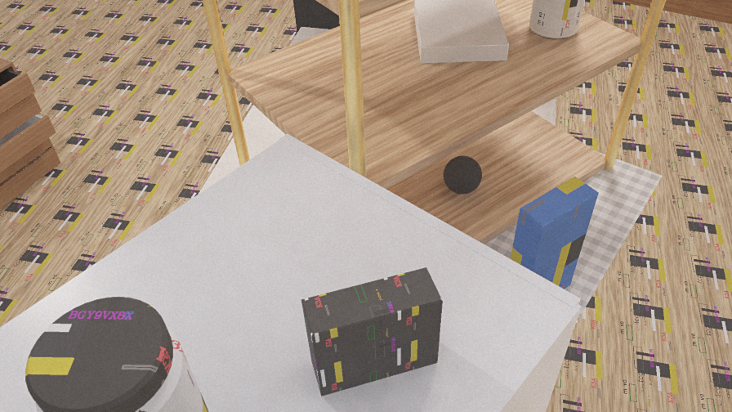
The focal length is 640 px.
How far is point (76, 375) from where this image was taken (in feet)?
0.901

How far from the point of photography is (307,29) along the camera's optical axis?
4.428ft

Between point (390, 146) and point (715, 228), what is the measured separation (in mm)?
1611

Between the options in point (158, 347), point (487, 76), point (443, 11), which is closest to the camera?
point (158, 347)

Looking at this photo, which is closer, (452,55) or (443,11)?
(452,55)

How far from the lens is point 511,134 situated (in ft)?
3.448

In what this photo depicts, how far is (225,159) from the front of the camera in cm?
105.2

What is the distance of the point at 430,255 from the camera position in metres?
0.501

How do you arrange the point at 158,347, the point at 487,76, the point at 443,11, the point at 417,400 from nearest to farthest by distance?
the point at 158,347, the point at 417,400, the point at 487,76, the point at 443,11

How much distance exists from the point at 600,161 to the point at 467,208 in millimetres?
239

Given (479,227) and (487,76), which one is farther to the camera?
(479,227)

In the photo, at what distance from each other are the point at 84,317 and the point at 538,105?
2.020 feet

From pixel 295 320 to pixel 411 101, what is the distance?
0.389 m

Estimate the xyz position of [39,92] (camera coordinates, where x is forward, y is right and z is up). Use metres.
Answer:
(2.585, -1.322, 0.458)

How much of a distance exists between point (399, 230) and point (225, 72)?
16.42 inches

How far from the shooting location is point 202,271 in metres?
0.496

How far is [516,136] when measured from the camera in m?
1.046

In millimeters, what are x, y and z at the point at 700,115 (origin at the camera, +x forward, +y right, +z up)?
(2338, 1226, 331)

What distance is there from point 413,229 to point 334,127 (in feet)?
0.843

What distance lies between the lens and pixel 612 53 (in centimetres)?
83.4

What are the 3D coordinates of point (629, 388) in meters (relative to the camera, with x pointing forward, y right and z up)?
(1.571, 0.649, -0.450)

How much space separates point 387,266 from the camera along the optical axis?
49.4 centimetres
